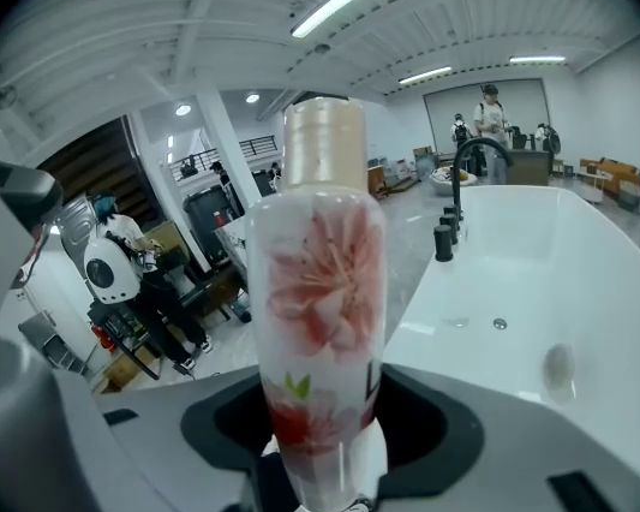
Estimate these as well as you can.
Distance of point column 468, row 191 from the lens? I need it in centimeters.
~89.6 centimeters
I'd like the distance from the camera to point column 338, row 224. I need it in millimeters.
~62 millimeters
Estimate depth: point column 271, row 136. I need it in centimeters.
~691.2 centimeters
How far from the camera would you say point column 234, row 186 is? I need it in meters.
~2.272 meters
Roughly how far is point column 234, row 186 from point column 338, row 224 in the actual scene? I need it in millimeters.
~2655 millimeters
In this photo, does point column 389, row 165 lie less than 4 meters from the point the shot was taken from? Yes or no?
no
